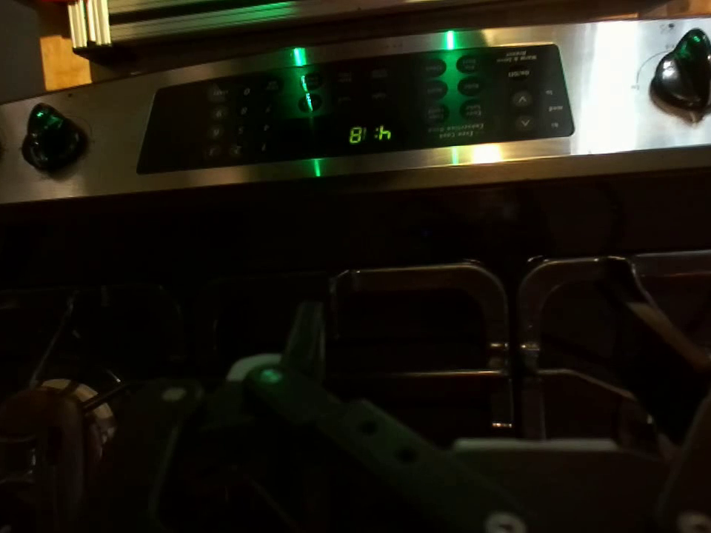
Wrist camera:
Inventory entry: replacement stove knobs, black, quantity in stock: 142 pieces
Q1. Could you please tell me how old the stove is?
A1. I can't tell from the photo.

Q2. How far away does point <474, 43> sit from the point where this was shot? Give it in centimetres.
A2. approximately 34.2 centimetres

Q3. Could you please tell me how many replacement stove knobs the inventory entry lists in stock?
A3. The entry lists 142 pieces in stock.

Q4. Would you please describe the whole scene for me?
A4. This is a dimly lit view of a stove with dark grates and a silver-coloured strip holding a black control panel and black knobs. The panel has a glowing digital display that appears upside down, and bright green light reflects off the metal. Dark gripper parts reach in from the bottom of the view.

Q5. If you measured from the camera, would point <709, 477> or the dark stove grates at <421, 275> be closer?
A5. point <709, 477>

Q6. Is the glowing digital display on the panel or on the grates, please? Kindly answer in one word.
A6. Panel.

